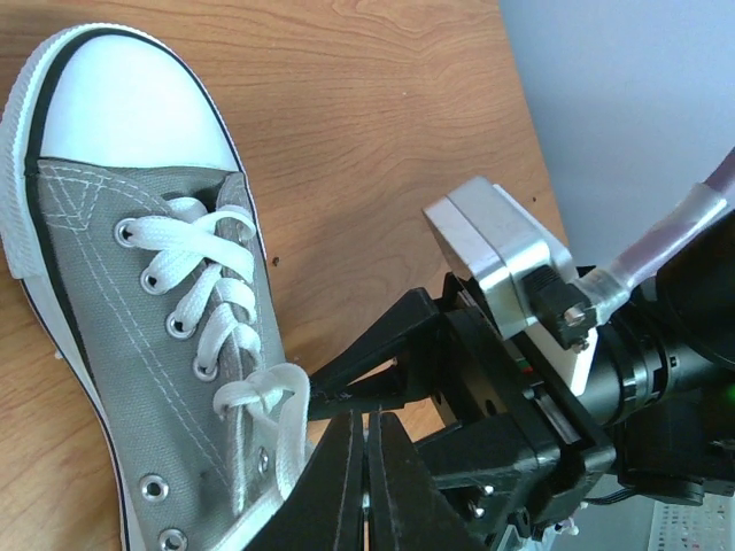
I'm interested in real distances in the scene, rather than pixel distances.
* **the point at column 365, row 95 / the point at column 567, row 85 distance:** 399 mm.
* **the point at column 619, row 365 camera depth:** 180 mm.
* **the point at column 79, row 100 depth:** 138 mm.
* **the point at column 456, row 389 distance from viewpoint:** 198 mm.
